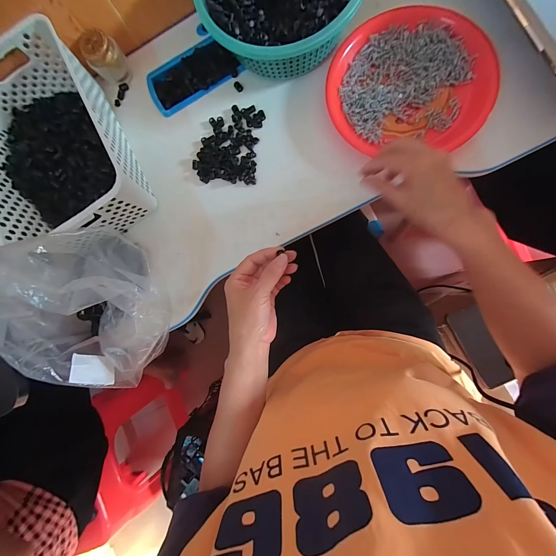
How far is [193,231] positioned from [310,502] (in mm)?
399

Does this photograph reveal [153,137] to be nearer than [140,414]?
Yes

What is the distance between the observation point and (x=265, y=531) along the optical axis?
18.8 cm

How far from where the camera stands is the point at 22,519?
520 mm

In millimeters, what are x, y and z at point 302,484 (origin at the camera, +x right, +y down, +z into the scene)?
(19, 160, 208)

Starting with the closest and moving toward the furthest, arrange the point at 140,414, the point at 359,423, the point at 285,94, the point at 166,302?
the point at 359,423, the point at 166,302, the point at 285,94, the point at 140,414

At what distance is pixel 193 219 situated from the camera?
46.4 centimetres

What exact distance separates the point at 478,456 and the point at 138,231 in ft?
1.695

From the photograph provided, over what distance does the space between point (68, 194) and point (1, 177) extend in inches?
4.62

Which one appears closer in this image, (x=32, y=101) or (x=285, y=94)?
(x=285, y=94)

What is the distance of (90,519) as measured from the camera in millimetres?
637

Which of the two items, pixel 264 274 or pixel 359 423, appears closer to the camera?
pixel 359 423

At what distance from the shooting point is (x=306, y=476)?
0.698ft

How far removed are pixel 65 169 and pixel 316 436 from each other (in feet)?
1.736

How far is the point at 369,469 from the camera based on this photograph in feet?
0.620

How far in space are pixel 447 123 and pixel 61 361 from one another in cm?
66.1

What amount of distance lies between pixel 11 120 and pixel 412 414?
2.564ft

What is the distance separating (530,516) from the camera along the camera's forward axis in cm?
14.2

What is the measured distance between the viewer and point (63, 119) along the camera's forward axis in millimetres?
469

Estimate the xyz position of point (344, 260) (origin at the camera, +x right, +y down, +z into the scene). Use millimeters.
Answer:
(132, -34, 534)

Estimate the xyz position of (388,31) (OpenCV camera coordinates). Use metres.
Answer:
(0.171, -0.382, 0.422)

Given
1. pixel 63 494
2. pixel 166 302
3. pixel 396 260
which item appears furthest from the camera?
pixel 396 260

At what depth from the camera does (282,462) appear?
231 millimetres
